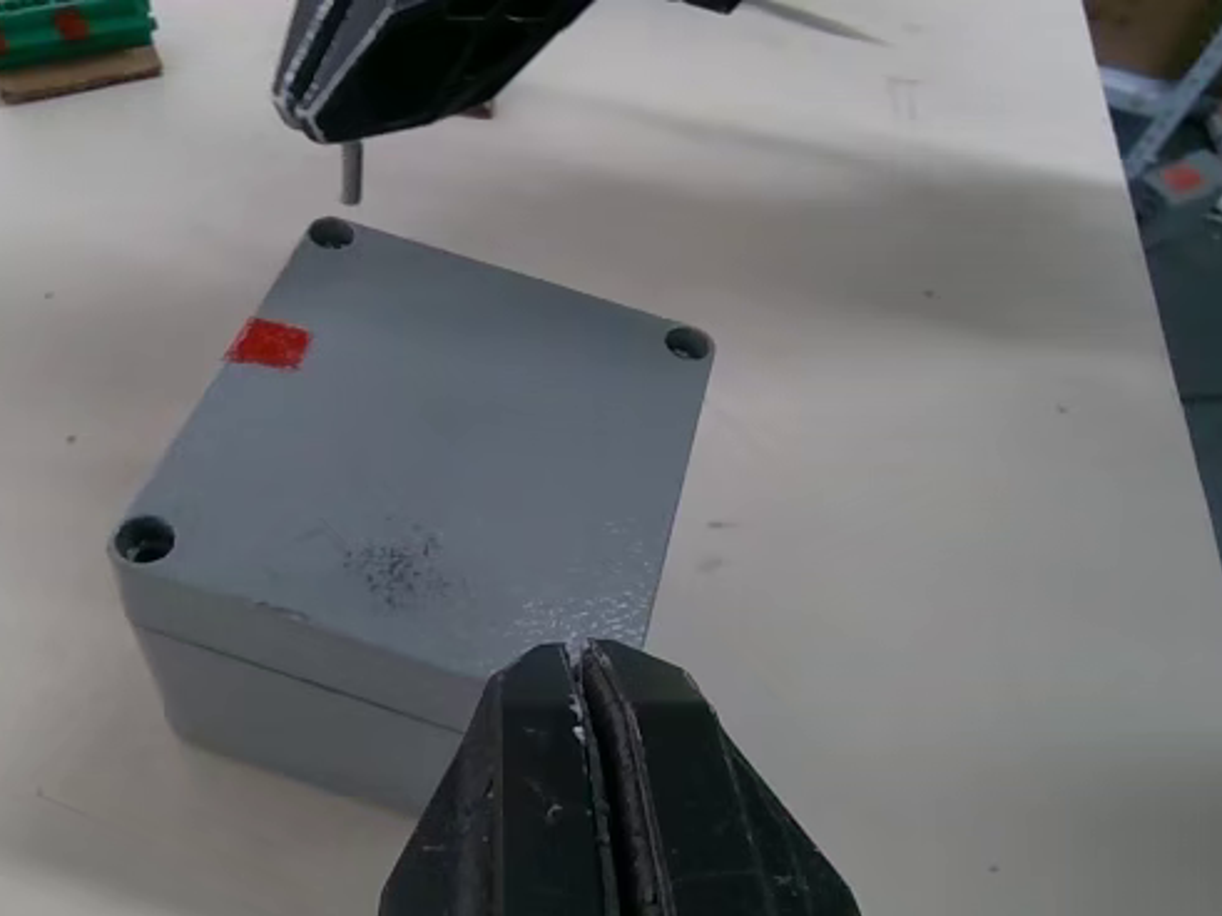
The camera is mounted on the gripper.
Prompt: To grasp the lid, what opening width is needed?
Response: about 0.066 m

